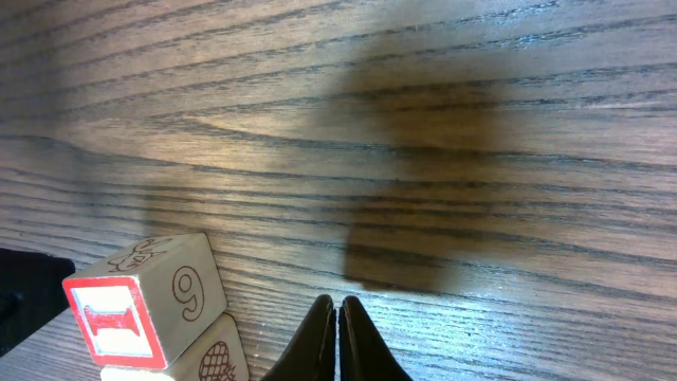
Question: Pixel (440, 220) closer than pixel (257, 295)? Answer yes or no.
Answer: Yes

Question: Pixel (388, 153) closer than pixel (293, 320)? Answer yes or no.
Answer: Yes

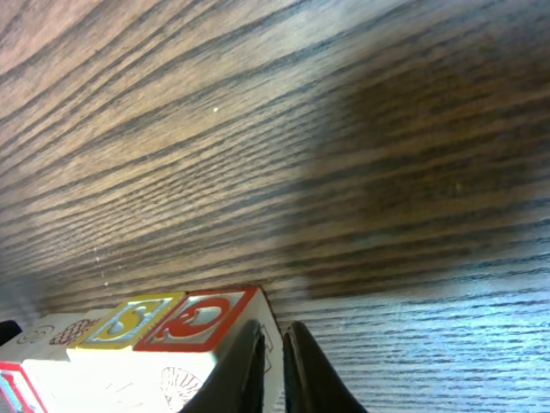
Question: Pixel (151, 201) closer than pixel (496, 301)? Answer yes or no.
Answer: No

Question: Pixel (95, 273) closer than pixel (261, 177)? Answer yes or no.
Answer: No

